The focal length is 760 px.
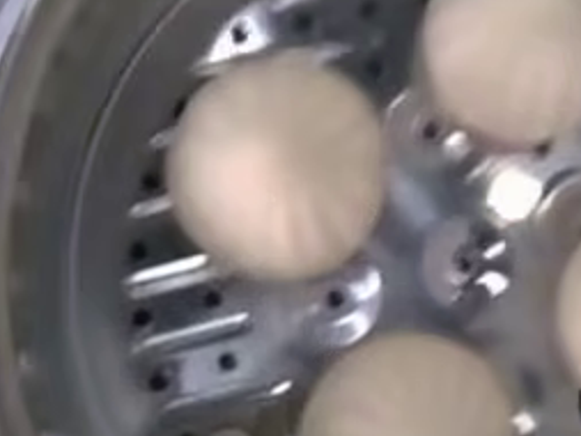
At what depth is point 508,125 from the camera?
10.54 inches

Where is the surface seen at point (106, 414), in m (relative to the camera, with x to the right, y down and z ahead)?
(-0.060, 0.066, 0.263)

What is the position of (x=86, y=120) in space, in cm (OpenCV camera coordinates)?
(-6.5, -3.1, 26.2)

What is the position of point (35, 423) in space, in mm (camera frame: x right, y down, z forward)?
(-66, 54, 210)

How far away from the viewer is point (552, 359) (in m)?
0.268

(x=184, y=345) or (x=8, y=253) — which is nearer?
(x=8, y=253)

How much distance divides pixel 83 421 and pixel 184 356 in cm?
3.9

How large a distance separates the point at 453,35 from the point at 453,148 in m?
0.044

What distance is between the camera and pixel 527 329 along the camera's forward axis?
0.270 meters

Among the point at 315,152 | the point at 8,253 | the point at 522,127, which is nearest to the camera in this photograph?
the point at 8,253

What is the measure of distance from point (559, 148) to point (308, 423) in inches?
5.53

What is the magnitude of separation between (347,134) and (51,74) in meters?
0.088

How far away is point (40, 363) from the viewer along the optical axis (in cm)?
23.2

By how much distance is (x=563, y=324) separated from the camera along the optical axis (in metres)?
0.255

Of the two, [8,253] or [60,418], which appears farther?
[60,418]

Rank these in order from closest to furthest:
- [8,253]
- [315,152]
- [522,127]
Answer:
[8,253]
[315,152]
[522,127]

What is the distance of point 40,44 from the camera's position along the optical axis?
222 mm

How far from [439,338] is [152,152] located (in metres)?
0.122

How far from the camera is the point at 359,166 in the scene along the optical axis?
0.811 feet

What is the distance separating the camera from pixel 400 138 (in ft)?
0.938

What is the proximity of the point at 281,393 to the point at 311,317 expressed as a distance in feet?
0.094

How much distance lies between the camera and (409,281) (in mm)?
277

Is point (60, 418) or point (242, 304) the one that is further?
point (242, 304)
